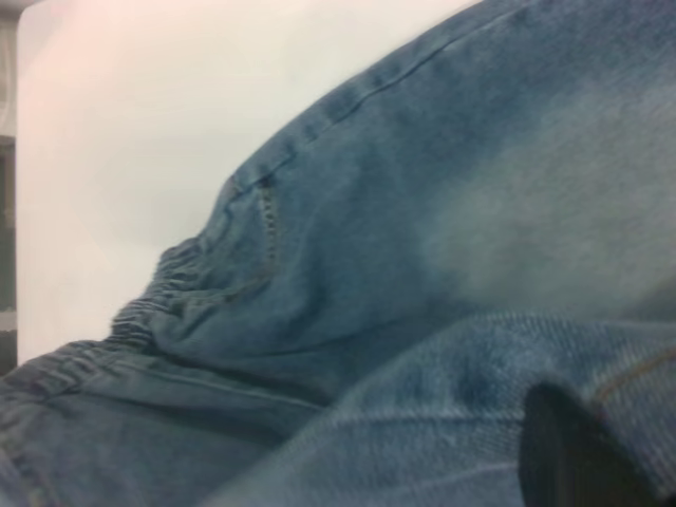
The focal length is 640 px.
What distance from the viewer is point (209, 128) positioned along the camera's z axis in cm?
48.9

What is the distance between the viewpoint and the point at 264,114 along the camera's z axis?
0.443 meters

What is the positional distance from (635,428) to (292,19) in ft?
1.212

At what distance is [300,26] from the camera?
416mm

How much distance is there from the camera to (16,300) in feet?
2.563

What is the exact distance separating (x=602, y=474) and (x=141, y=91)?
1.767ft

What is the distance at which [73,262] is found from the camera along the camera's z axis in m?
0.665

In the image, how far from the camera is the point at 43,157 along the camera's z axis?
70.6 cm

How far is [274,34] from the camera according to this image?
43.4cm

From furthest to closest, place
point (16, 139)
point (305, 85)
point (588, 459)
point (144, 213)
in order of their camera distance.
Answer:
point (16, 139), point (144, 213), point (305, 85), point (588, 459)

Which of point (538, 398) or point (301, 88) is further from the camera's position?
point (301, 88)

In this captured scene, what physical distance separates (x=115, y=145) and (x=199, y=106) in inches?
5.35

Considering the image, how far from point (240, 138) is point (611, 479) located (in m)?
0.404

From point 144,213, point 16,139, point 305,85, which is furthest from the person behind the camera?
point 16,139

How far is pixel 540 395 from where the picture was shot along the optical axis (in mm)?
120

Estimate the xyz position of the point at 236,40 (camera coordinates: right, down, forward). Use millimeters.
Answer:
(-69, -157, 463)

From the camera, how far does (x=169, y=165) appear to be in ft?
1.740

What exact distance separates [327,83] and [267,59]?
0.209 feet

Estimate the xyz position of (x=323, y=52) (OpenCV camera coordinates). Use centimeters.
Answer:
(-0.5, -12.9, 40.2)

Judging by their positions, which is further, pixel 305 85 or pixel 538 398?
pixel 305 85

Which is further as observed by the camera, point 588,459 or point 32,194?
point 32,194

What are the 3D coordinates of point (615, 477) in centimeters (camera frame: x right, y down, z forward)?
(4.0, 3.1, 9.2)

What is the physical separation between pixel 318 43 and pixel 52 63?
1.325 feet
